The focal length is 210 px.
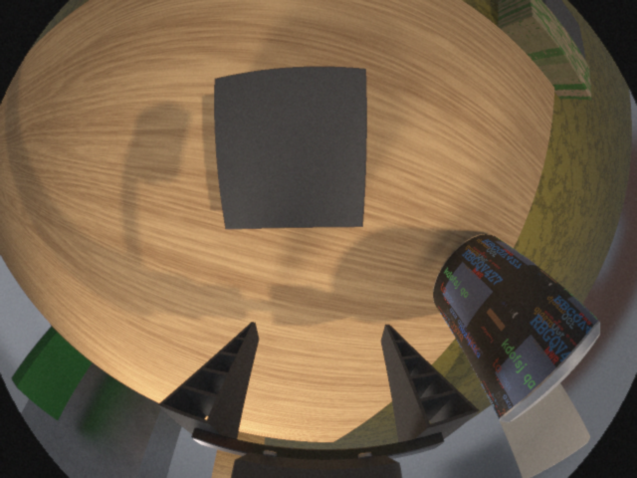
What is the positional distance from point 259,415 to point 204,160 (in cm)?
34.7

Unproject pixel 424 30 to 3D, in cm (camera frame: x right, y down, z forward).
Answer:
(6.2, -12.2, 7.2)

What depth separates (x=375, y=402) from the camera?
22.4cm

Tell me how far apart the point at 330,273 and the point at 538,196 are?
1.417 m

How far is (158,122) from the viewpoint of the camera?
0.301 feet

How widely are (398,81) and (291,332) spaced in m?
0.184

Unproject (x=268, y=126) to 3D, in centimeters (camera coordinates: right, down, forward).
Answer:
(-1.9, -4.3, 7.3)

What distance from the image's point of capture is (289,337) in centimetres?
15.9

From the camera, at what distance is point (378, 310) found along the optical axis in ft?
0.489

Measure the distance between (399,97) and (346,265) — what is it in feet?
0.342

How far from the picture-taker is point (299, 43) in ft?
0.260

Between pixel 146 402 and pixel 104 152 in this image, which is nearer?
pixel 104 152

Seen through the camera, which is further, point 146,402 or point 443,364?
point 443,364

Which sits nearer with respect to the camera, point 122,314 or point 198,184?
point 198,184

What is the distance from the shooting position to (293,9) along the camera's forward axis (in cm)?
6.9

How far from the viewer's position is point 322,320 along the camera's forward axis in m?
0.151

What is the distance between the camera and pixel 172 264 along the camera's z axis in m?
0.131

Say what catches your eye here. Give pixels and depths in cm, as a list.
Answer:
- can (512, 323): 6.5 cm
- box (292, 147): 7.6 cm
